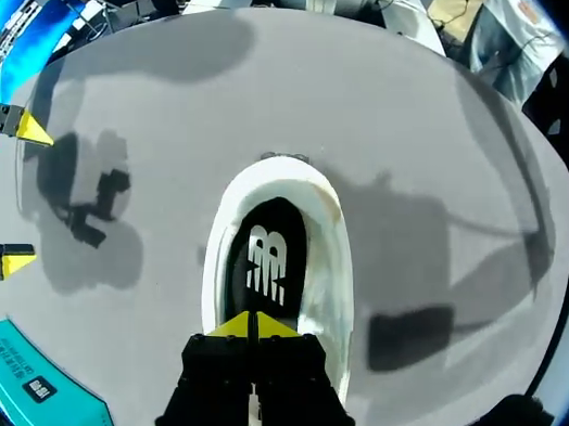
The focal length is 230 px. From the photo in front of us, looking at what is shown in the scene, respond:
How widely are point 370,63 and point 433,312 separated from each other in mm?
289

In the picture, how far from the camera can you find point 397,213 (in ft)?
0.668

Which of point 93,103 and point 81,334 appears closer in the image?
point 81,334

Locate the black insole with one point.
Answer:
(267, 260)

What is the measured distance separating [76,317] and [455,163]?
51.6cm

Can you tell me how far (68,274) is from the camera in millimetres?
192

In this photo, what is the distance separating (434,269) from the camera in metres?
0.200

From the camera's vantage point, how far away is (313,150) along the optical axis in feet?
0.678

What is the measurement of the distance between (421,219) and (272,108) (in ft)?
0.604

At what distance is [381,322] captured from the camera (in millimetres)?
196

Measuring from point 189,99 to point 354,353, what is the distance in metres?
0.316

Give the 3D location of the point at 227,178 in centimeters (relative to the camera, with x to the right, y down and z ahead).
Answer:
(-5.1, -3.2, 20.4)

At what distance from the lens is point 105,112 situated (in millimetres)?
208

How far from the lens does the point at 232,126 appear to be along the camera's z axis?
0.208m

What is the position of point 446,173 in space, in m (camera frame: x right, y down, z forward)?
(0.181, -0.047, 0.207)

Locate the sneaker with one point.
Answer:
(327, 297)

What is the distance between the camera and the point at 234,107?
20.9cm
